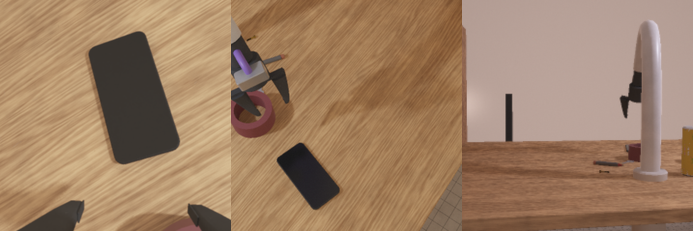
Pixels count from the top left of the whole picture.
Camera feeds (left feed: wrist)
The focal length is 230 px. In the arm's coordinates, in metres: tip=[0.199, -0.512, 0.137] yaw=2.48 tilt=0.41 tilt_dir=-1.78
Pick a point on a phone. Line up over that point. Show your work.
Phone: pixel (132, 99)
Where the gripper would land: (148, 198)
Gap right in the image ≈ -0.020 m
Gap up in the image ≈ 0.114 m
Image right, in the arm's axes = (cos(yaw), sin(yaw)) = (cos(2.48), sin(2.48)) = (-0.789, 0.614)
Image up, in the arm's axes = (-sin(yaw), cos(yaw)) = (-0.614, -0.789)
Move = gap right × image right + gap up × image up = -0.020 × (-0.789, 0.614) + 0.114 × (-0.614, -0.789) = (-0.054, -0.102) m
New position = tip + move = (0.199, -0.512) + (-0.054, -0.102) = (0.145, -0.614) m
Length of the move = √((-0.054)² + (-0.102)²) = 0.115 m
Lined up before moving (within 0.02 m)? 0.115 ≥ 0.02, so no
